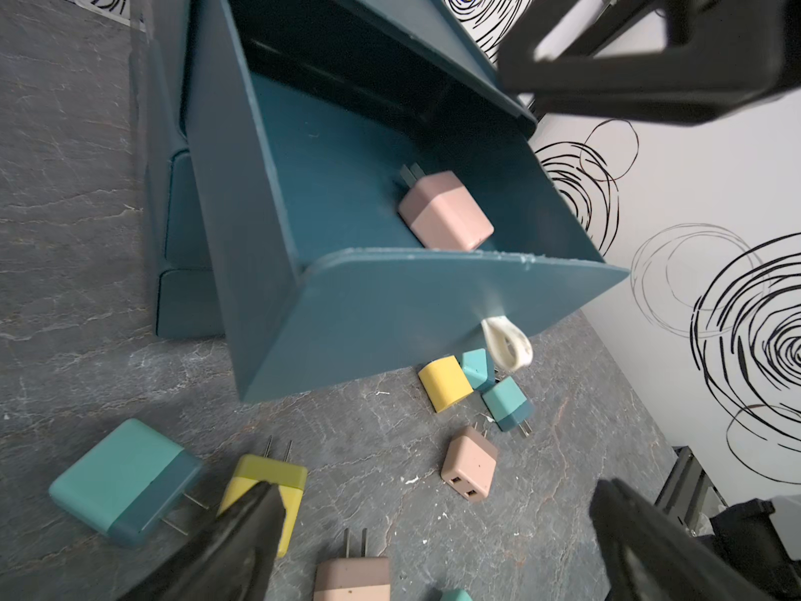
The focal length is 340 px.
**Question:** An arrow drawn on the photo from the yellow plug seen at (271, 471) to the teal plug seen at (121, 484) points which way horizontally, left or right?
**Answer:** Left

**Question:** For someone behind the camera facing the same way, is the yellow plug seen at (271, 471) on their left-hand side?
**Answer:** Yes

**Question:** From the camera's view, which side of the gripper, left or right, is opposite the side the teal plug seen at (121, 484) is on?
**Answer:** Right

